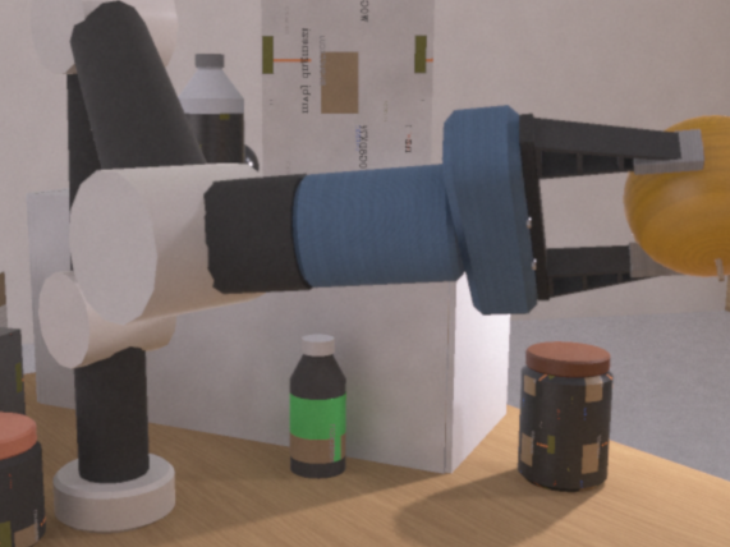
Give me the depth of the jar at (565,416).
=> 33 in.
Where along the depth axis is the bottle at (317,412), counting from the camera?
=> 34 in.
how far away is pixel (79,292) from the camera in this shot
=> 28 in.
